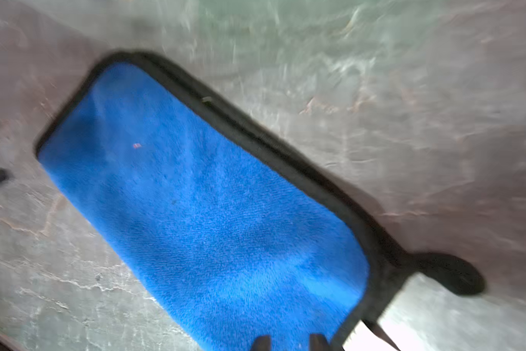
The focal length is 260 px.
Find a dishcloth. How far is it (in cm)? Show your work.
Position in the image: (209, 217)
Edges: (95, 64), (355, 325)
Apparent span = √((355 - 95)² + (325 - 64)²) = 368 px
Physical span ≈ 29.5 cm
Distance = focal length × physical span / apparent span = 260 × 29.5 / 368 = 20.8 cm
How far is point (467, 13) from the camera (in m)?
0.146
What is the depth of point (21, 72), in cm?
28.0
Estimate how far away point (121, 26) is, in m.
0.231
